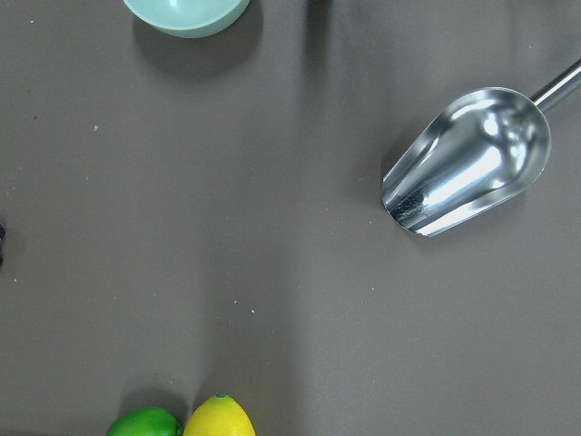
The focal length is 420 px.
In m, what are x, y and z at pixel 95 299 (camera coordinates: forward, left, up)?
(0.423, 0.197, -0.083)

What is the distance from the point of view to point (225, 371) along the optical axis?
0.408 metres

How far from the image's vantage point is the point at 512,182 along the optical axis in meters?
0.367

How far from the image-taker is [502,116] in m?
0.367

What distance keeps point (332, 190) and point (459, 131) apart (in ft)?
0.410

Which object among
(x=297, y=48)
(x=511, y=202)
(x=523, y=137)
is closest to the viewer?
(x=523, y=137)

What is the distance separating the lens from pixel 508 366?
0.384 meters

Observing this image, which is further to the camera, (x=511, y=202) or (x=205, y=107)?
(x=205, y=107)

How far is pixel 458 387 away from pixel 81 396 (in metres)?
0.367

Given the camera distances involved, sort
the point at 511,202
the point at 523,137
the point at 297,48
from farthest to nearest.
1. the point at 297,48
2. the point at 511,202
3. the point at 523,137

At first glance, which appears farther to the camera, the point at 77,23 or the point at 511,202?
the point at 77,23

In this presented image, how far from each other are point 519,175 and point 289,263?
22.1 cm

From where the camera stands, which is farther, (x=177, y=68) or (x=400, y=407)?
(x=177, y=68)

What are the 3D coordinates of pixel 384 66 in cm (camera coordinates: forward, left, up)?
(40.7, -9.0, 14.5)

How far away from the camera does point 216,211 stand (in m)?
0.416

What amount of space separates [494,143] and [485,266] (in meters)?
0.112

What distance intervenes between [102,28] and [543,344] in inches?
20.94

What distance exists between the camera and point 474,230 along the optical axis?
39.3cm

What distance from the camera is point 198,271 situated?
1.360 ft

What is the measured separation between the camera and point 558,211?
15.22 inches

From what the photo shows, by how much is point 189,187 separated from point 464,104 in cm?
26.8

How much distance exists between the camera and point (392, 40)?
1.338 feet

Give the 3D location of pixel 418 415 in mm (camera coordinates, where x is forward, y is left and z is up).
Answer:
(389, -118, -185)
